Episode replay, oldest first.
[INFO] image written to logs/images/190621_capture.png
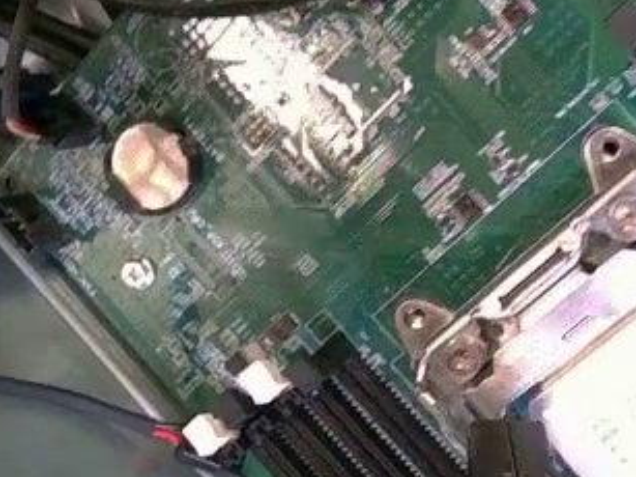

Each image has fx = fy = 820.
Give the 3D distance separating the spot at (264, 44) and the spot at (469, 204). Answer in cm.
about 5.7 centimetres
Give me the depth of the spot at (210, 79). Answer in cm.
about 18.9 centimetres
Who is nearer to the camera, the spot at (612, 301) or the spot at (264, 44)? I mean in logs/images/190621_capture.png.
the spot at (612, 301)
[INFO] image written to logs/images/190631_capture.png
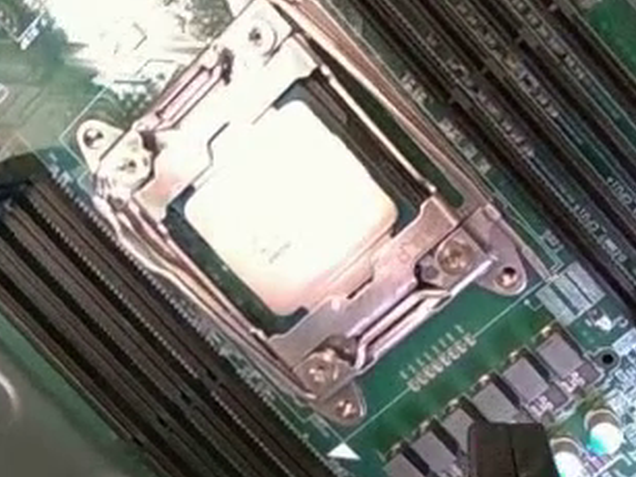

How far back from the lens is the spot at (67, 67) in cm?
about 21.4 centimetres
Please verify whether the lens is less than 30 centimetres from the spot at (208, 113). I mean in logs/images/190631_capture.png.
yes
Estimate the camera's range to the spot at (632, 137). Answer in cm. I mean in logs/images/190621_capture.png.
about 15.5 centimetres
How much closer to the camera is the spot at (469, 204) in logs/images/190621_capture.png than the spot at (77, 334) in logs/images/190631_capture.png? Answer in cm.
5.9 centimetres
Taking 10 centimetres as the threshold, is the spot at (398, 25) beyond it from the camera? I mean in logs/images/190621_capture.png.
yes
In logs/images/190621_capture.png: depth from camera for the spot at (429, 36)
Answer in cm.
about 16.7 centimetres
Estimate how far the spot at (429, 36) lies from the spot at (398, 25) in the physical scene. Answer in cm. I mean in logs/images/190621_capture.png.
about 0.7 centimetres
